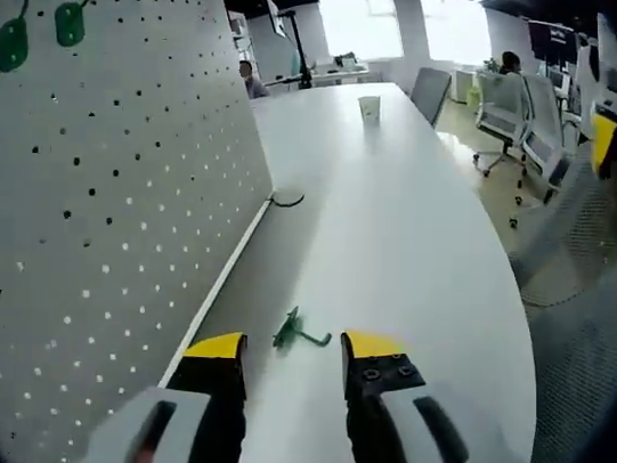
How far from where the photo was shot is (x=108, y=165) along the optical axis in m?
0.126

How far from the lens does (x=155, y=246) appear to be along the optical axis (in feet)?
0.588

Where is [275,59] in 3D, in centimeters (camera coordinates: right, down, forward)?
(-66.0, -374.4, 428.3)

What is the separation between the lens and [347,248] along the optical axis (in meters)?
0.291

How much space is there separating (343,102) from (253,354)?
107.6 centimetres

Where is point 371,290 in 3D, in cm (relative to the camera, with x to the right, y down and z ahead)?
(6.5, 6.0, 23.8)

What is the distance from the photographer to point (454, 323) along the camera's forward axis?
0.186 metres

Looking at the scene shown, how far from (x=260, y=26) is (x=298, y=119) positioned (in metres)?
5.212

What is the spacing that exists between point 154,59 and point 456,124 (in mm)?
4002

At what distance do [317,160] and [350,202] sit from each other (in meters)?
0.183

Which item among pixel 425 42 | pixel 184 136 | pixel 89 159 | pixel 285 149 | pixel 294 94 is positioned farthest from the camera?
pixel 425 42

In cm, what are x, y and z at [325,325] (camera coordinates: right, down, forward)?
(1.7, 8.8, 21.5)

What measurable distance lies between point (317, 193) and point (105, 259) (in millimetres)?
327

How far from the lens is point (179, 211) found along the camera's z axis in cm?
20.6

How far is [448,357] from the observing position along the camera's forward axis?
0.536 feet

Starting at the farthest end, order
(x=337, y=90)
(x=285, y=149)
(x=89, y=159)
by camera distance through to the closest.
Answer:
(x=337, y=90) → (x=285, y=149) → (x=89, y=159)

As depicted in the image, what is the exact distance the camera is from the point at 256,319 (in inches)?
9.07

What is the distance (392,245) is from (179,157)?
25.4cm

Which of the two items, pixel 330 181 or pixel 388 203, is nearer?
pixel 388 203

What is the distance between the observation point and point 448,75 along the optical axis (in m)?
0.575

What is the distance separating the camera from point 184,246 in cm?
21.5

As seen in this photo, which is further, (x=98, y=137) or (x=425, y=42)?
(x=425, y=42)

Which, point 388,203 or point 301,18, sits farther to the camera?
point 301,18
